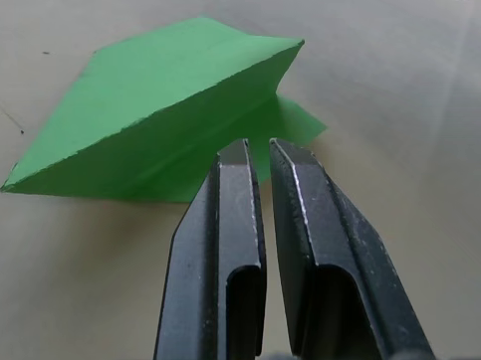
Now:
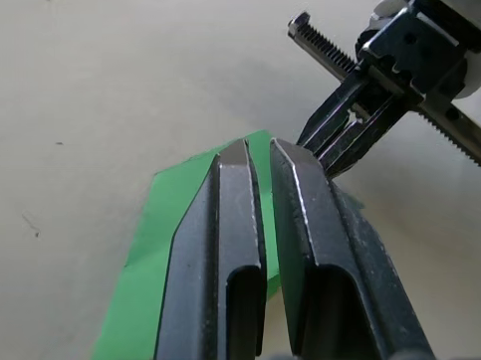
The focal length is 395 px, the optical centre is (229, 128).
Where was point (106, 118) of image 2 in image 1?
[97, 37]
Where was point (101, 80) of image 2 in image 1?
[94, 1]
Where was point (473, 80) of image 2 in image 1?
moved
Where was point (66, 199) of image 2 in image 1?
[54, 105]
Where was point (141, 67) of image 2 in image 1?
out of view
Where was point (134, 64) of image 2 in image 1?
out of view
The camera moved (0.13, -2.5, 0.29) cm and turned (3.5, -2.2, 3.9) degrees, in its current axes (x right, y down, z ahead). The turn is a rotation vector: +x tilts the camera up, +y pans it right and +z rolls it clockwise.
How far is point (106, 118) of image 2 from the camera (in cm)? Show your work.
Match in image 1: (97, 37)
Lens distortion: small
Corrected for the turn = (97, 37) rotated by (-3.5, 2.2, -3.9) degrees = (110, 71)
Shift in y = 71 - 118 = -47 px
Pixels from centre = 71 - 128 = -57 px
Depth = (focal length · move down - pixels from centre · move ahead) / shift = (395 · (-2.5) - (-57) · 0.29) / (-47) = (-987.5 - (-16.53)) / (-47) = -970.97 / (-47) = 20.7 cm
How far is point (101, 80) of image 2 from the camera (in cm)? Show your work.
Match in image 1: (94, 1)
Lens distortion: small
Corrected for the turn = (94, 1) rotated by (-3.5, 2.2, -3.9) degrees = (106, 37)
Shift in y = 37 - 80 = -43 px
Pixels from centre = 37 - 128 = -91 px
Depth = (focal length · move down - pixels from centre · move ahead) / shift = (395 · (-2.5) - (-91) · 0.29) / (-43) = (-987.5 - (-26.39)) / (-43) = -961.11 / (-43) = 22.4 cm
